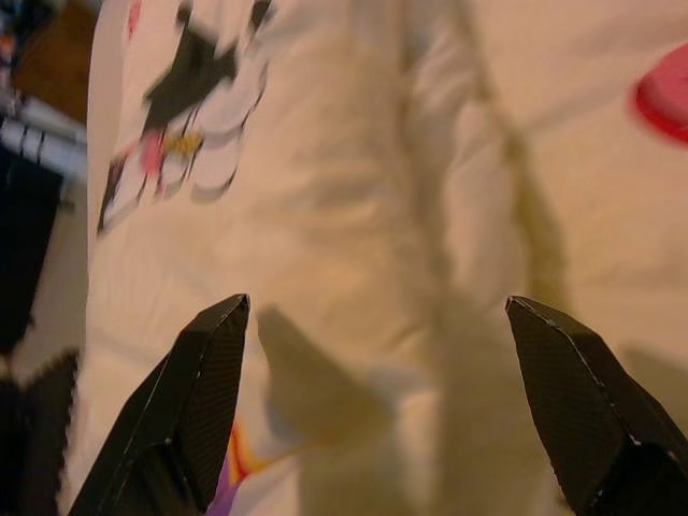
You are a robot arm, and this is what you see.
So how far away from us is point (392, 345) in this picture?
4.6 inches
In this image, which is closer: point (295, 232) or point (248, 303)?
Point (248, 303)
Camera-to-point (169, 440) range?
2.7 inches
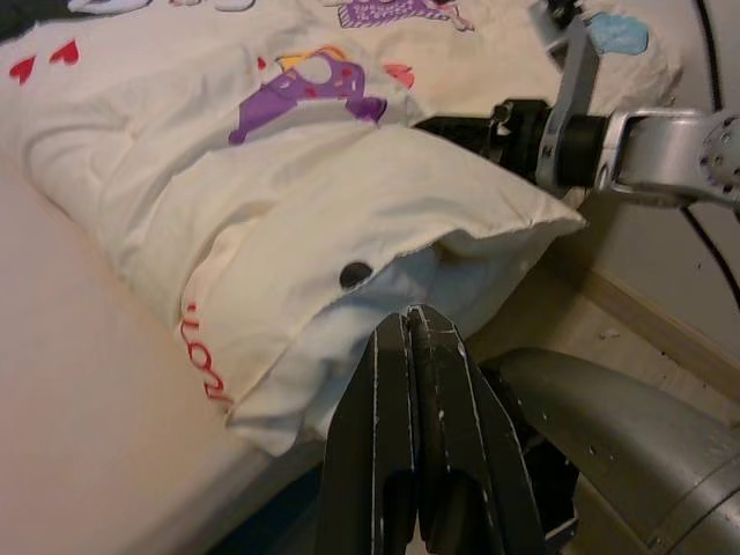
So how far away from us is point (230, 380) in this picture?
10.7 inches
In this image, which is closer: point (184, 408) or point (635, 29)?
Point (184, 408)
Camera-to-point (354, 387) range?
3.2 inches
